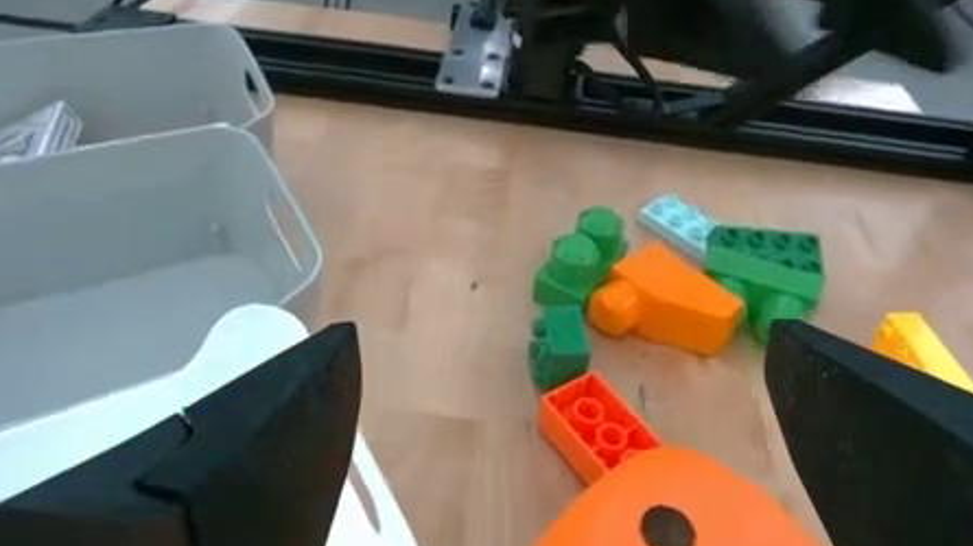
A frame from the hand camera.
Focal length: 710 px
Does the white plastic tray at (x=149, y=81) lie on the left-hand or right-hand side of the gripper?
left
Along the approach direction, how far is the green brick at (x=558, y=352) past the fingertips?
7.7 inches
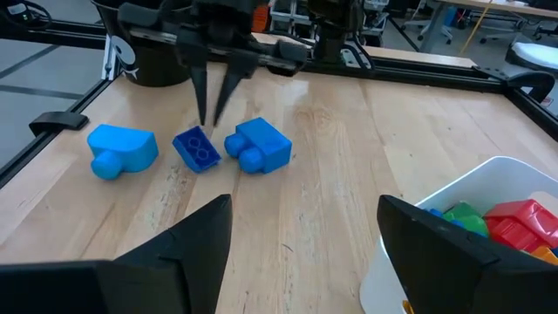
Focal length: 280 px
Does the small blue plastic brick at (x=123, y=146) lie on the left-hand or right-hand side of the gripper?
left
Along the approach direction, how far is the small blue plastic brick at (x=123, y=146) past the fingertips?
7.2 inches
